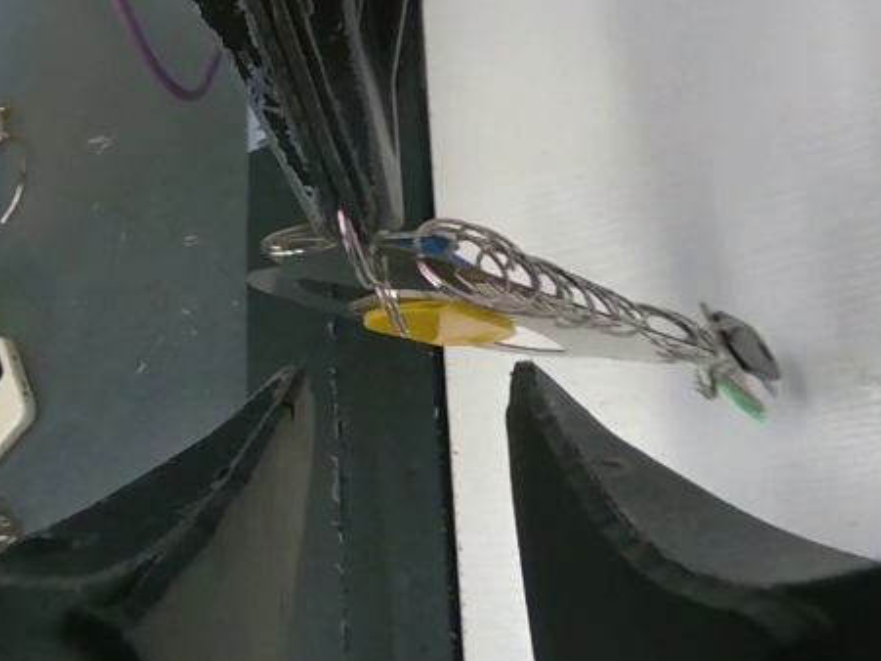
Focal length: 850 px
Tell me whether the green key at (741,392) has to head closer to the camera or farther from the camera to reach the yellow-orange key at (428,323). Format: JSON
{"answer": "closer"}
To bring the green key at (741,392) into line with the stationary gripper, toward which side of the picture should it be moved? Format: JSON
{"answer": "left"}
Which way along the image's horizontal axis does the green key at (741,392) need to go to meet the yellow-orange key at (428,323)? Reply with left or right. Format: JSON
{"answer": "left"}
